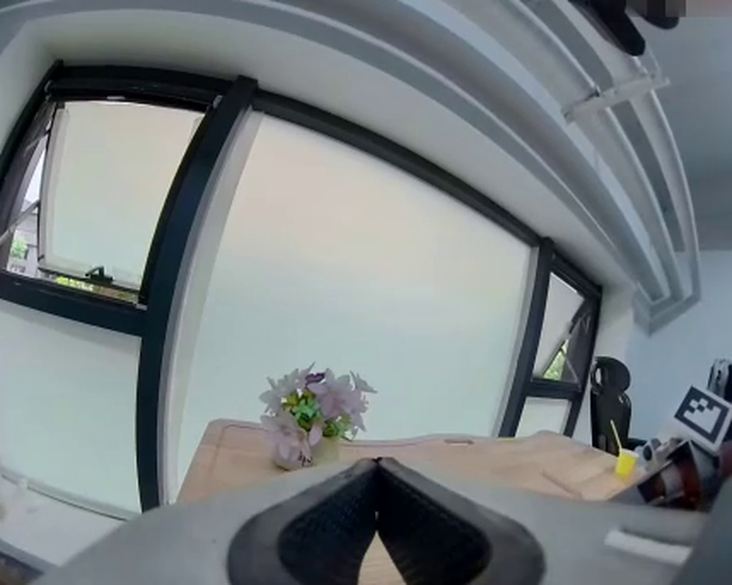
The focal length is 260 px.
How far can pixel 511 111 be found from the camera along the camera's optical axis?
88.9 cm

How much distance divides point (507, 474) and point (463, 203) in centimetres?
114.3

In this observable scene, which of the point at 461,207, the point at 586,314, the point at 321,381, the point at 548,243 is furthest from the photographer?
the point at 586,314

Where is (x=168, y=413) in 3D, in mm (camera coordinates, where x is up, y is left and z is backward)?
(-389, 692, -706)

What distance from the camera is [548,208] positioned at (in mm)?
1076

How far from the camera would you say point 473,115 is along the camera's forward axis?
822mm

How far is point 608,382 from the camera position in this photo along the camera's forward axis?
0.894m

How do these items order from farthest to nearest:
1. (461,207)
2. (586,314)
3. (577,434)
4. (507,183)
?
1. (586,314)
2. (577,434)
3. (461,207)
4. (507,183)

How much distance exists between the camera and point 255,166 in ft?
2.884

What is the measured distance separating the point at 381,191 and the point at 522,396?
4.186 feet

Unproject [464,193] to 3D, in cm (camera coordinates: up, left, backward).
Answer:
(47.0, -45.0, -114.2)

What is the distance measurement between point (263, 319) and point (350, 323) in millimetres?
317

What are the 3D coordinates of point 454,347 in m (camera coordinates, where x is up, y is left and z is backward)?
(-0.250, -0.417, -1.148)

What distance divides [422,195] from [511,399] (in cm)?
117.0

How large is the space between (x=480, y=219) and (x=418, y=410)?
0.986m

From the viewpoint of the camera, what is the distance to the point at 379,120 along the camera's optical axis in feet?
2.992

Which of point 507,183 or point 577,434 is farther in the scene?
point 577,434

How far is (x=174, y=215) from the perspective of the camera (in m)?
0.682

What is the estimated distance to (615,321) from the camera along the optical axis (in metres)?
1.496

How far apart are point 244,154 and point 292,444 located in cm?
96.3

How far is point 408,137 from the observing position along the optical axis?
3.169 feet

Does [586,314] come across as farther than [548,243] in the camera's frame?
Yes
